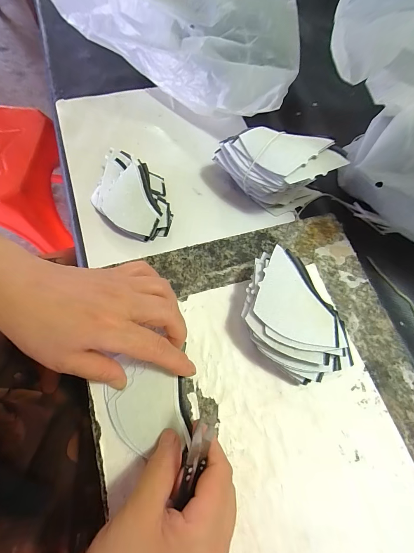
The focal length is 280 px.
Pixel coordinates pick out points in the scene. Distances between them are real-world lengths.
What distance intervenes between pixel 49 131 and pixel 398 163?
79.0 cm

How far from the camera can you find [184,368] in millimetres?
227

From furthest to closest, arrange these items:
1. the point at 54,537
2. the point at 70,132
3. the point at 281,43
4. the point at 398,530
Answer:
the point at 70,132
the point at 281,43
the point at 54,537
the point at 398,530

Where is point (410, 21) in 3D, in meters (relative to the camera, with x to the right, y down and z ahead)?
(0.186, -0.233, 0.260)

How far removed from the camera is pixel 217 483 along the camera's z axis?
0.592 feet

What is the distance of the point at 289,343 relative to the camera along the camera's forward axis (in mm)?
226

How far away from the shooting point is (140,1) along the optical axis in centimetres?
38.6

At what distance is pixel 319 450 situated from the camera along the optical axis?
0.240m

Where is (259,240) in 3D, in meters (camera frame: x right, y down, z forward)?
(0.059, -0.040, 0.312)

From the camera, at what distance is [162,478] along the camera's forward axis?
18.8cm

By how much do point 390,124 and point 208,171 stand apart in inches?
7.97

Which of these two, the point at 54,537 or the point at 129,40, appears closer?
the point at 54,537

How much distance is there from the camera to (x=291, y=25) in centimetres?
34.4

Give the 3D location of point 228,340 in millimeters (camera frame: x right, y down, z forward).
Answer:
(21, 62, 272)

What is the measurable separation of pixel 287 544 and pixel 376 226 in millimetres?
338

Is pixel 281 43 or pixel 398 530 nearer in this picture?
pixel 398 530

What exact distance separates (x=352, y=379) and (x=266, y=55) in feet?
1.282

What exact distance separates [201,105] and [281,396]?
37.3 centimetres

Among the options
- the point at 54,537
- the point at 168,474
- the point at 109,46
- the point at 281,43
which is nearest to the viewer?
the point at 168,474

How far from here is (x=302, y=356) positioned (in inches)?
8.85

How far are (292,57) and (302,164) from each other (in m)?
0.173

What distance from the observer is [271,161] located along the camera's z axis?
0.950 feet

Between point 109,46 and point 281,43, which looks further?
point 109,46
